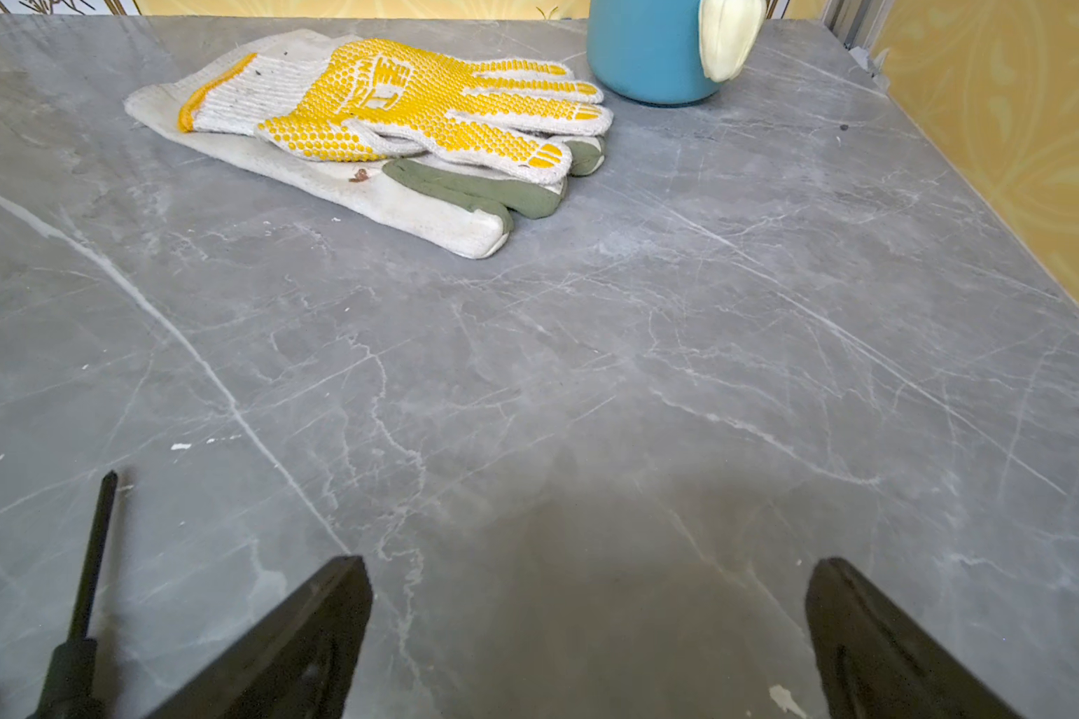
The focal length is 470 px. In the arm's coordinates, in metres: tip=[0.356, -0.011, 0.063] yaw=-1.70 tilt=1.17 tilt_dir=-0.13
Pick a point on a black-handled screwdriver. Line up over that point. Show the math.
Black-handled screwdriver: at (68, 706)
Where the gripper would land: (576, 635)
Gap right in the image ~ -0.129 m
Gap up in the image ~ -0.018 m
Image right, in the arm's axes = (cos(yaw), sin(yaw)) = (cos(-1.70), sin(-1.70)) = (-0.129, -0.992)
Image up, in the arm's axes = (-sin(yaw), cos(yaw)) = (0.992, -0.129)
Move = gap right * image right + gap up * image up = -0.129 * (-0.129, -0.992) + (-0.018) * (0.992, -0.129) = (-0.001, 0.130) m
Goal = tip + move = (0.356, -0.011) + (-0.001, 0.130) = (0.355, 0.119) m
Length of the move = sqrt((-0.001)**2 + 0.130**2) = 0.130 m
Already lined up (within 0.02 m)? 0.130 >= 0.02, so no
